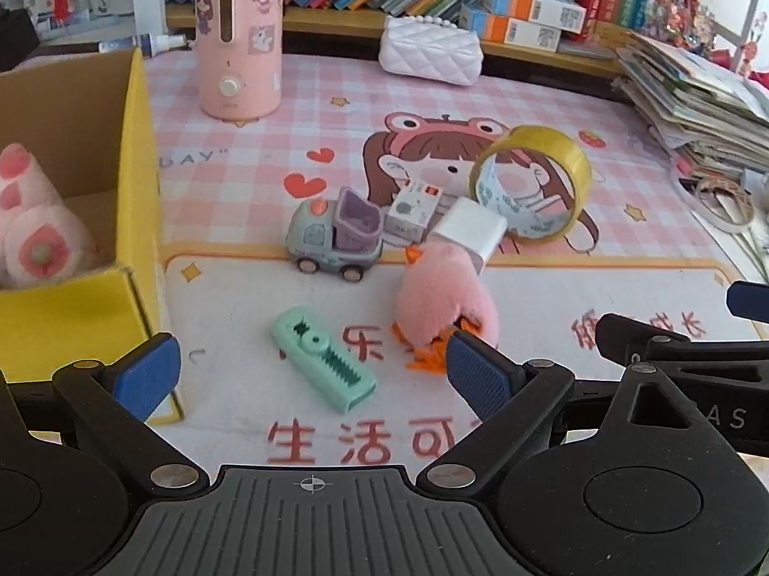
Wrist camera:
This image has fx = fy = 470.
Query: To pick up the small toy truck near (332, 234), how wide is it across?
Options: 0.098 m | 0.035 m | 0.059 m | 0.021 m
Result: 0.059 m
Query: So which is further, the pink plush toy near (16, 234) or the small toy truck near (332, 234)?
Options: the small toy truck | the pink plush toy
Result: the small toy truck
